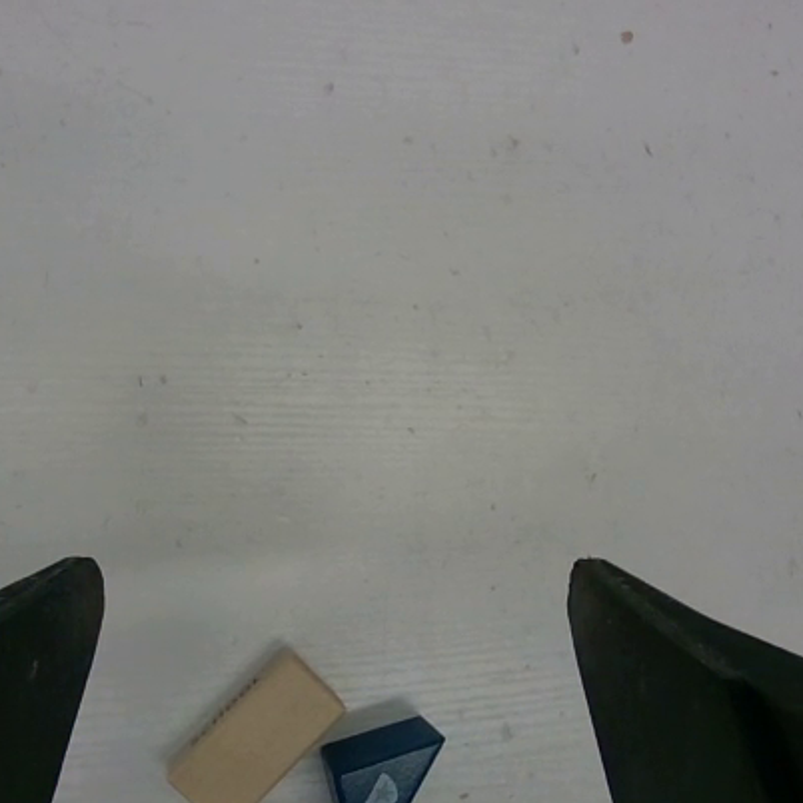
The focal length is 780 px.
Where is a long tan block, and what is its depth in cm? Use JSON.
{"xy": [284, 710], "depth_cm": 27.1}
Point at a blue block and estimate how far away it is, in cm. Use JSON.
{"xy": [378, 768], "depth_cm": 26.2}
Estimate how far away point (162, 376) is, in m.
0.277
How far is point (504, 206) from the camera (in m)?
0.306
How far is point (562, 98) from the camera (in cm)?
31.2
